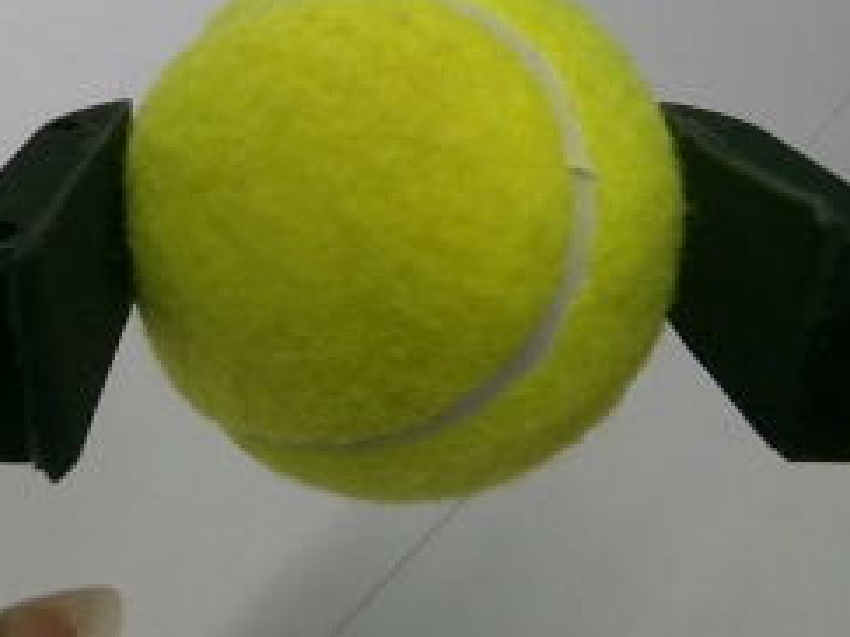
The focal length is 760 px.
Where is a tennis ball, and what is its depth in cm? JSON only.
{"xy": [407, 194], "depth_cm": 7.9}
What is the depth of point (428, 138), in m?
0.08
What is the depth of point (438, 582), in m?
0.19
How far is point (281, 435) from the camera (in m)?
0.09
